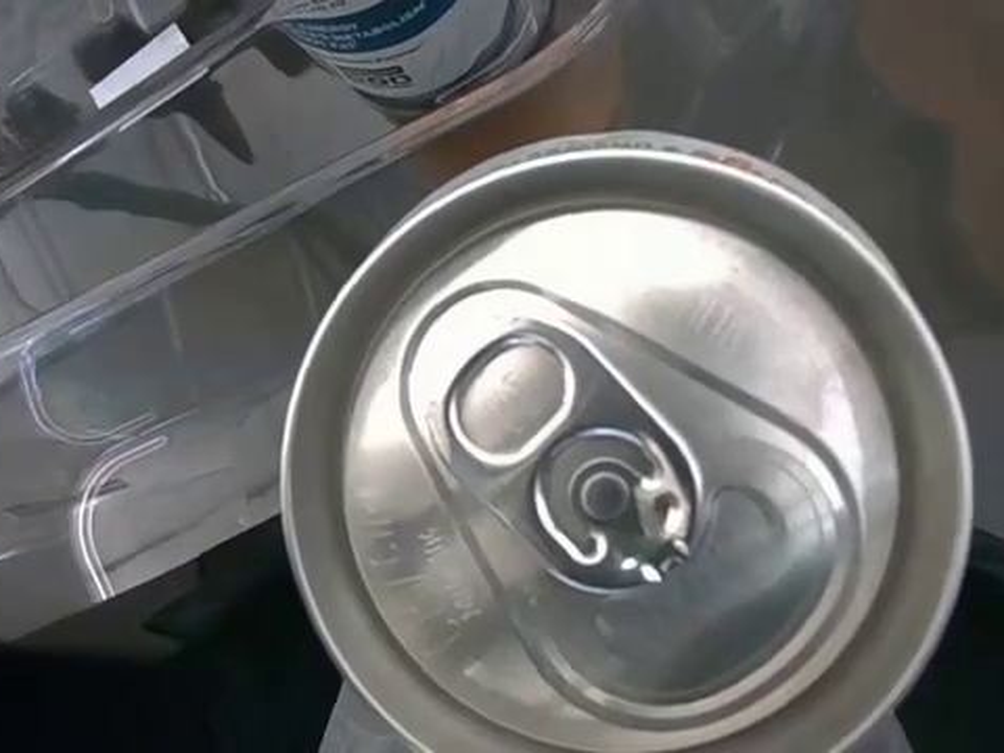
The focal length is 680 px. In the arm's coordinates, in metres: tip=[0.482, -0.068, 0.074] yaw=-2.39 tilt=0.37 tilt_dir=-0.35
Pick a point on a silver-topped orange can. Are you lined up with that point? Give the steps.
Silver-topped orange can: at (624, 471)
Spot straight below the gripper: (605, 494)
Offset right in the image ≈ 0.005 m
Offset up in the image ≈ 0.011 m
Image right, in the arm's axes = (cos(yaw), sin(yaw)) = (cos(-2.39), sin(-2.39)) = (-0.731, -0.683)
Image up, in the arm's axes = (-sin(yaw), cos(yaw)) = (0.683, -0.731)
Move = offset right · image right + offset up · image up = 0.005 · (-0.731, -0.683) + 0.011 · (0.683, -0.731) = (0.004, -0.011) m
Target = tip + move = (0.482, -0.068) + (0.004, -0.011) = (0.486, -0.079) m
Length of the move = √(0.004² + (-0.011)²) = 0.012 m
Lined up (within 0.02 m)? 0.012 < 0.02, so yes
